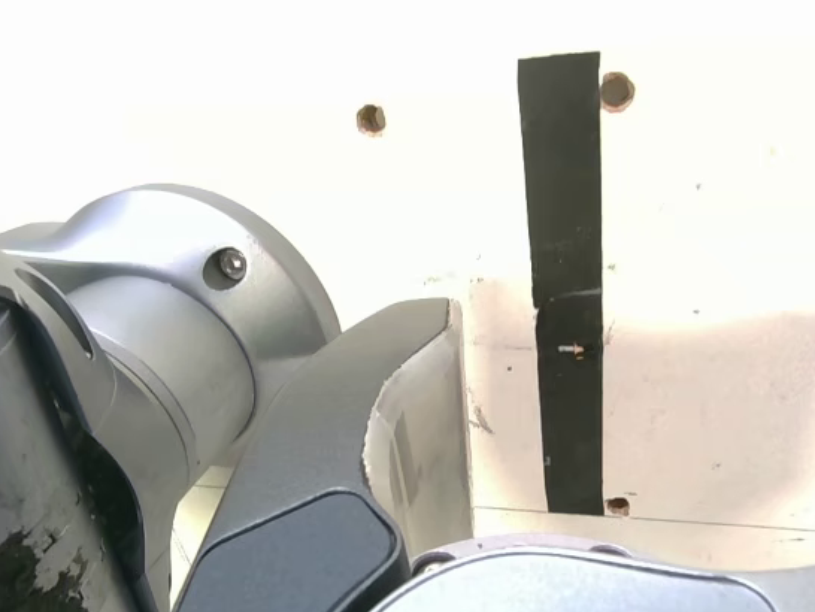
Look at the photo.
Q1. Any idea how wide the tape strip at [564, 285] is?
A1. 0.020 m.

